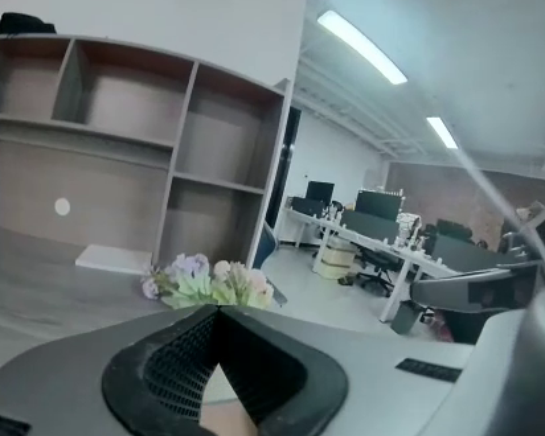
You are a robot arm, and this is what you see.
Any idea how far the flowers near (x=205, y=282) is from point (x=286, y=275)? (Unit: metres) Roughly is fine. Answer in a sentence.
Measured point to point, the flowers near (x=205, y=282) and point (x=286, y=275) are 2.39 metres apart.
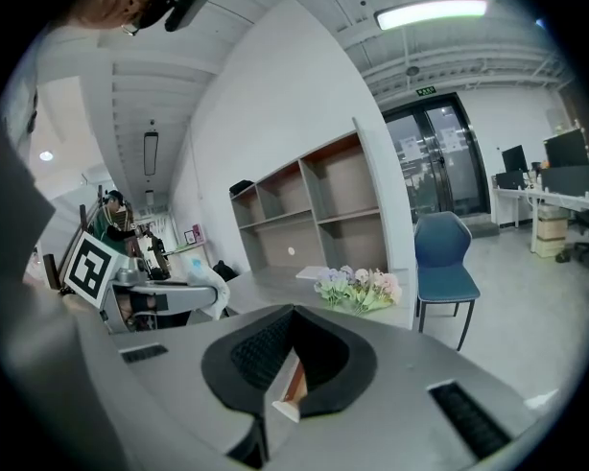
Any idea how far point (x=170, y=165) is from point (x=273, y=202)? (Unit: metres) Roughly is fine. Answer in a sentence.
Measured point to point, point (x=170, y=165) and point (x=273, y=202) are 3.33 metres apart.
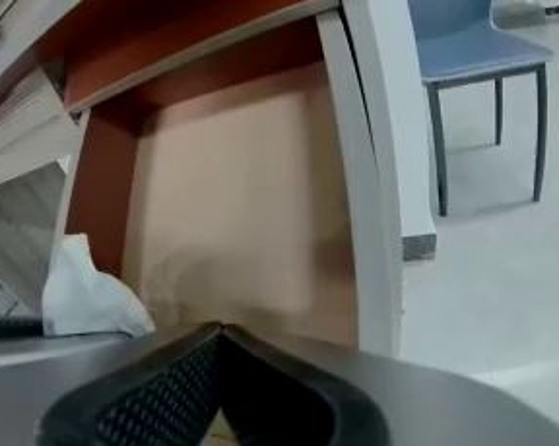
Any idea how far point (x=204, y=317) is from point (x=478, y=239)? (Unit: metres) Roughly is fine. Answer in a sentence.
Measured point to point, point (x=204, y=317) and point (x=478, y=239) are 0.85 metres apart.
